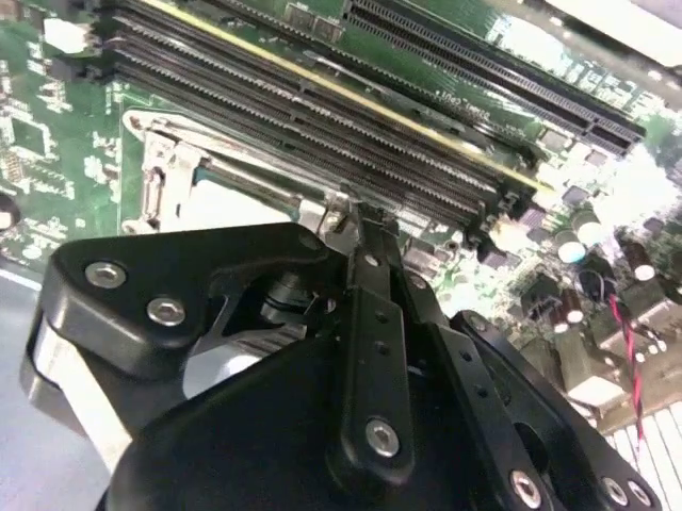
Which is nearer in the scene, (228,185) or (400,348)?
(400,348)

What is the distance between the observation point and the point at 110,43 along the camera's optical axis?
129 mm

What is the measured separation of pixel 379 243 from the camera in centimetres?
13.2

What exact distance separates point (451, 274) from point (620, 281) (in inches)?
2.46

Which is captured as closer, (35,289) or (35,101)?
(35,101)

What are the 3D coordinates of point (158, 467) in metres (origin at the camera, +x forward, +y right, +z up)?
(0.052, -0.022, -0.027)

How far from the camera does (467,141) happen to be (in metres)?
0.134

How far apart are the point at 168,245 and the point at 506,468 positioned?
72mm

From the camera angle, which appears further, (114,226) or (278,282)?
(114,226)

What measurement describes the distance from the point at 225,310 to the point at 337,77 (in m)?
0.078

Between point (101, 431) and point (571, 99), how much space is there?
5.13 inches

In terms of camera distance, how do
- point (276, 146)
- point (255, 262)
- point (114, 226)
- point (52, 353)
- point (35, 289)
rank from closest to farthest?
point (52, 353)
point (255, 262)
point (276, 146)
point (114, 226)
point (35, 289)

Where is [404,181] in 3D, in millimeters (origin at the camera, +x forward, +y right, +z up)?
(148, 23, 25)

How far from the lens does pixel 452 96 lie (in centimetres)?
12.7

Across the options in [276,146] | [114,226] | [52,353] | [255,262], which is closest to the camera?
[52,353]

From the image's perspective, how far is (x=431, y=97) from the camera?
0.129 meters

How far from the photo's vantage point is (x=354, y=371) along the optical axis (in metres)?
0.073

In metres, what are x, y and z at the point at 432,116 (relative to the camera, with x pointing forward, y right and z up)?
(0.132, 0.029, 0.043)

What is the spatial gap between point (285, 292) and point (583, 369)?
12.6 cm

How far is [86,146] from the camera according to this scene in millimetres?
166

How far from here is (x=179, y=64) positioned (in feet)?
0.441

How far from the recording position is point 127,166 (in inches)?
6.63

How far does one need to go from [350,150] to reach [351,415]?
100 mm
